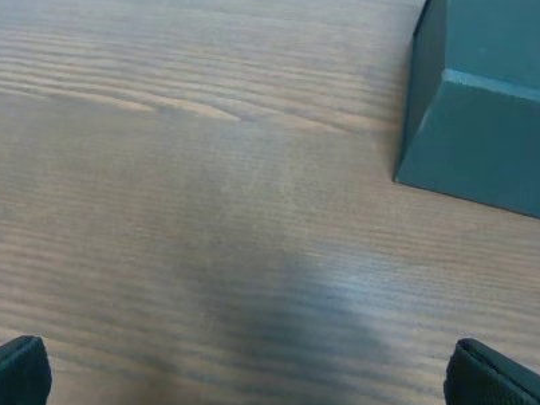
I want to know how far the spot at (10, 208) is from the camera.
a. 0.243 metres b. 0.518 metres
a
How long would a straight line from the spot at (89, 193) to the spot at (507, 282) be?
a. 0.431 metres b. 0.244 metres c. 0.138 metres
b
Let me check the distance from the spot at (450, 105) to the spot at (10, 208).
a. 0.250 metres b. 0.505 metres
a
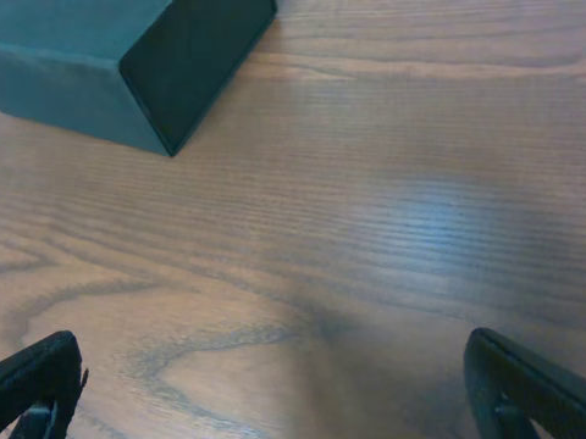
I want to know how far the spot at (469, 48) is from the camera.
a. 0.606 metres b. 0.287 metres
b
How long would a straight line from the spot at (20, 189) to the spot at (469, 48) be?
a. 0.349 metres b. 0.174 metres
a
Let me check the distance from the spot at (49, 61) to the spot at (397, 227).
a. 0.055 metres b. 0.113 metres c. 0.235 metres
c
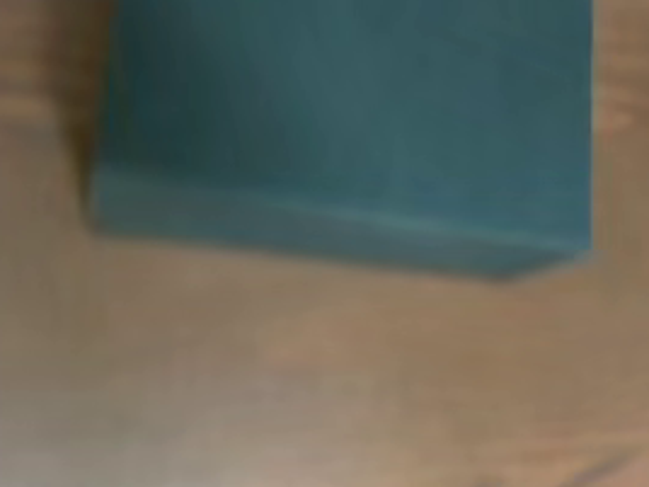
I want to know how far the spot at (279, 122) is from the camera.
a. 0.300 metres b. 0.056 metres c. 0.098 metres d. 0.172 metres
a
How long would a straight line from the spot at (10, 170) to the spot at (279, 122) be?
a. 0.029 metres b. 0.126 metres c. 0.060 metres d. 0.263 metres
b
Let me check the distance from the spot at (475, 451) to the spot at (567, 163).
a. 0.150 metres b. 0.223 metres
a
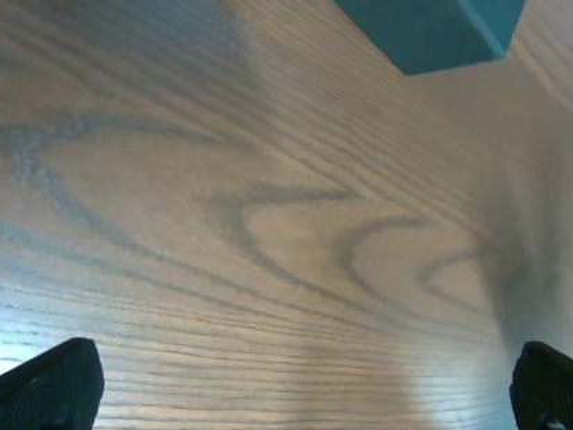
I want to know how far the spot at (153, 368) is from the camera.
a. 0.151 metres b. 0.251 metres
b
How long would a straight line from the spot at (58, 311) to the spot at (203, 142) be?
a. 0.216 metres b. 0.058 metres c. 0.112 metres
c
Let me check the distance from the spot at (489, 242) to the spot at (444, 389).
a. 0.063 metres b. 0.042 metres c. 0.096 metres d. 0.144 metres
d
